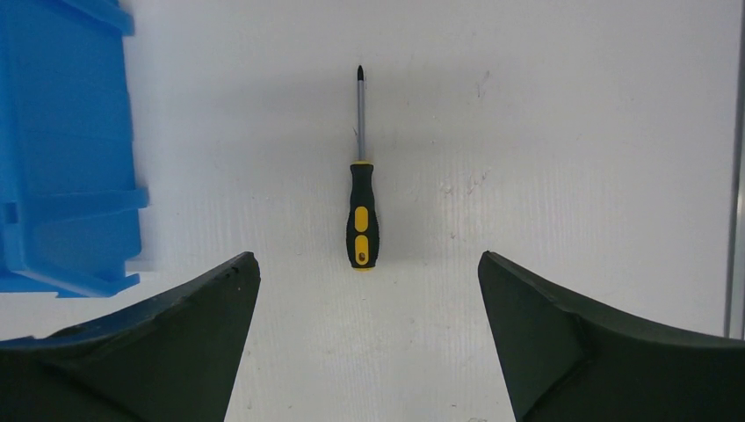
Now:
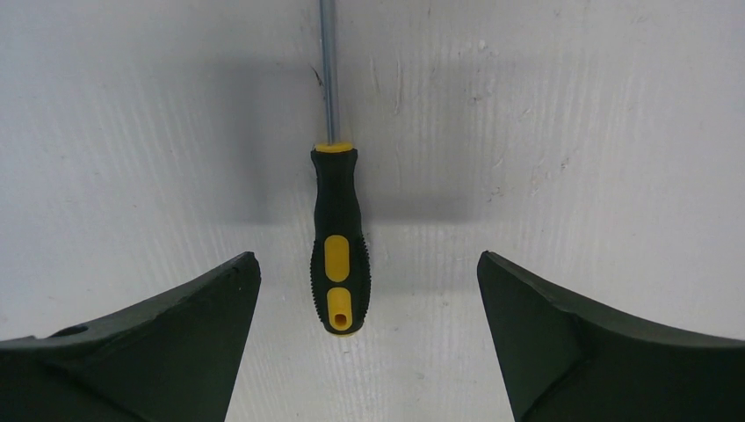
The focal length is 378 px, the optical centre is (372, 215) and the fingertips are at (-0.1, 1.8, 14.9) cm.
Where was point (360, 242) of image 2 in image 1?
[374, 214]
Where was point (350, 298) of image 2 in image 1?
[368, 244]
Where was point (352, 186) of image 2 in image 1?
[370, 183]
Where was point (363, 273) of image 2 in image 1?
[375, 232]
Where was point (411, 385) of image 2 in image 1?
[405, 327]
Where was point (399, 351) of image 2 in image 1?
[397, 299]
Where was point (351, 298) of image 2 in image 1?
[368, 244]
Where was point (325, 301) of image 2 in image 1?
[353, 243]
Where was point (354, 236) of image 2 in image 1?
[371, 209]
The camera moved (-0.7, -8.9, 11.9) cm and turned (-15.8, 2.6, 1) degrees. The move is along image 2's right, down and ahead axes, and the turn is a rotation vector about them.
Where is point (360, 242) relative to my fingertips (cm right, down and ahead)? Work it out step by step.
Match in image 1: (374, 214)
Lens distortion: small
With the camera's turn undone = (374, 214) rotated by (15.8, -2.6, -1) degrees = (356, 107)
Shift in y = 107 - 242 = -135 px
Pixels from centre = 107 - 215 = -108 px
Depth = (focal length · move down - pixels from centre · move ahead) / shift = (378 · (-8.9) - (-108) · 11.9) / (-135) = (-3364.2 - (-1285.2)) / (-135) = -2079 / (-135) = 15.4 cm
Right of the camera = (x - centre x) · depth / focal length = (360 - 372) · 15.4 / 378 = -0.5 cm
Down from the camera = (y - centre y) · depth / focal length = (242 - 215) · 15.4 / 378 = 1.1 cm
Offset = (right, down, depth) - fingertips = (-0.5, 1.1, 15.4) - (-0.1, 1.8, 14.9) = (-0.4, -0.7, 0.5) cm
Between the fingers? maybe
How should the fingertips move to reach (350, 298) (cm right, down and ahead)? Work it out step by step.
Match in image 1: (368, 244)
Lens distortion: small
With the camera's turn undone = (368, 244) rotated by (15.8, -2.6, -1) degrees = (350, 139)
Shift in y = 139 - 298 = -159 px
Pixels from centre = 139 - 215 = -76 px
Depth = (focal length · move down - pixels from centre · move ahead) / shift = (378 · (-8.9) - (-76) · 11.9) / (-159) = (-3364.2 - (-904.4)) / (-159) = -2459.8 / (-159) = 15.5 cm
Right of the camera = (x - centre x) · depth / focal length = (350 - 372) · 15.5 / 378 = -0.9 cm
Down from the camera = (y - centre y) · depth / focal length = (298 - 215) · 15.5 / 378 = 3.4 cm
Offset = (right, down, depth) - fingertips = (-0.9, 3.4, 15.5) - (-0.1, 1.8, 14.9) = (-0.8, 1.6, 0.6) cm
Between the fingers? maybe
